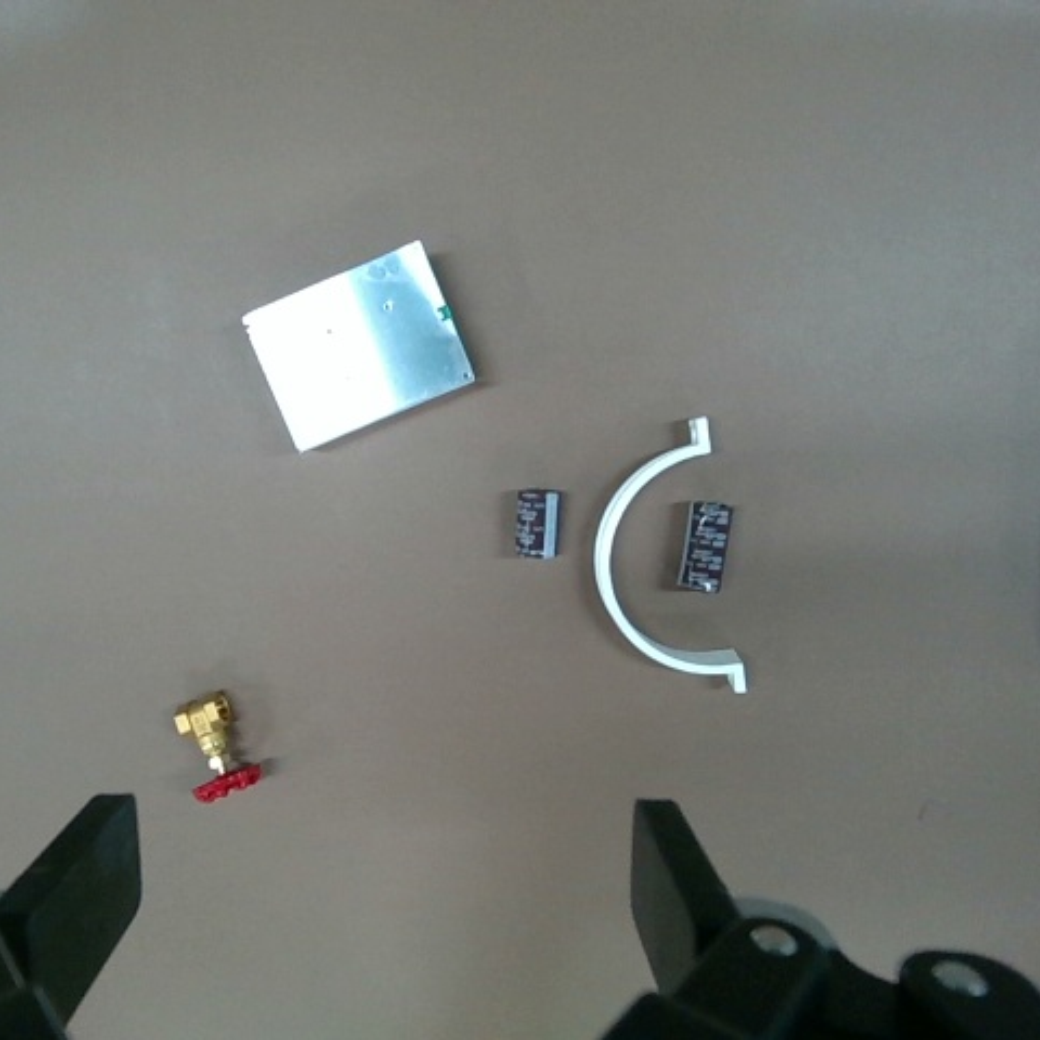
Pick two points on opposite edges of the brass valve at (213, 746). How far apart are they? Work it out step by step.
Actual size ≈ 7.2 cm
Endpoints: (195, 699), (231, 790)
Apparent size = √((231 - 195)² + (790 - 699)²) = 98 px
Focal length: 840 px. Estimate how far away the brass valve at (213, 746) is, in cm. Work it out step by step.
Depth = focal length × actual size / apparent size = 840 × 7.2 / 98 = 61.7 cm
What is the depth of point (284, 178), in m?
0.585
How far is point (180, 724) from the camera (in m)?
0.625
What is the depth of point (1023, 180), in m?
0.568
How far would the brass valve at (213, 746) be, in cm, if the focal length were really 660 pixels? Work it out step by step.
Depth = focal length × actual size / apparent size = 660 × 7.2 / 98 = 48.5 cm
